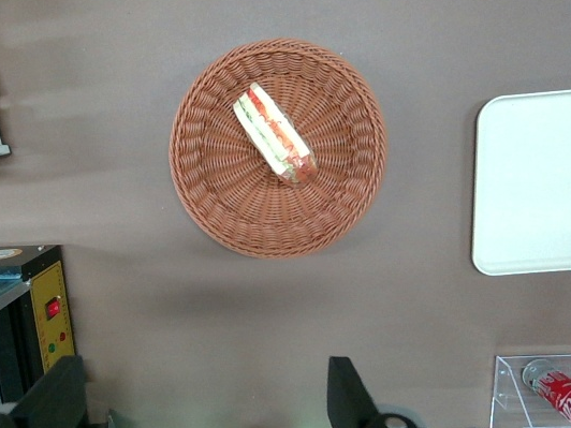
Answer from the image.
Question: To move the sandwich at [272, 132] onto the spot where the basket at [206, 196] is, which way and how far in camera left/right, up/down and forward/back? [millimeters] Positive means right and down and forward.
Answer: (-89, 72, 98)

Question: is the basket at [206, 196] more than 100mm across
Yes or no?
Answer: Yes

